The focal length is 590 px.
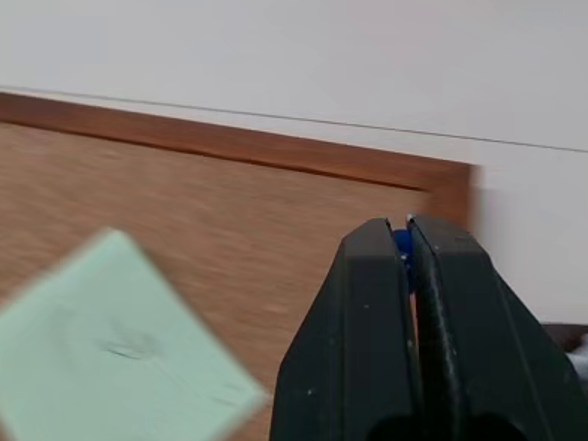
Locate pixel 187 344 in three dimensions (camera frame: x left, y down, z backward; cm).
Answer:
(2.9, 3.4, -16.8)

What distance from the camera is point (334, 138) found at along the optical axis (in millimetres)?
253

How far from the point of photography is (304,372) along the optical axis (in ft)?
0.22

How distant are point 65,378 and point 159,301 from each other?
32 millimetres

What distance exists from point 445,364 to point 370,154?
0.17 m

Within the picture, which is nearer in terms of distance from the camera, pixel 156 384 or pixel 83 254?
pixel 156 384

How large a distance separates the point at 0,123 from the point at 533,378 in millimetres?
244

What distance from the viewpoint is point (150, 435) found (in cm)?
14.9

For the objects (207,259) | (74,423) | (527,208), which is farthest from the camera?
(527,208)

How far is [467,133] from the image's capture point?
25.5 cm

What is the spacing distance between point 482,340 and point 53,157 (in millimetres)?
204

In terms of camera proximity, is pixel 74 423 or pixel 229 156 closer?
pixel 74 423

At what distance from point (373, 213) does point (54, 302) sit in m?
0.10

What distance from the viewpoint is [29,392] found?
159mm

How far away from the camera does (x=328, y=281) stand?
0.08m

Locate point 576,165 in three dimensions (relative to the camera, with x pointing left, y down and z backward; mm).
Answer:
(-119, -23, -238)

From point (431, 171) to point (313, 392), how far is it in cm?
16.4

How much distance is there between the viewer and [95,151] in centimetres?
23.4

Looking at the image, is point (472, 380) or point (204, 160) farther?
point (204, 160)

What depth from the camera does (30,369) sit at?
0.16m

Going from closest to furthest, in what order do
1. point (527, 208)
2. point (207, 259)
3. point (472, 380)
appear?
point (472, 380), point (207, 259), point (527, 208)

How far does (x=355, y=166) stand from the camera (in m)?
0.22

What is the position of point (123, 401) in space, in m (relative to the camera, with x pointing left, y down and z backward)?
(0.043, 0.046, -0.156)
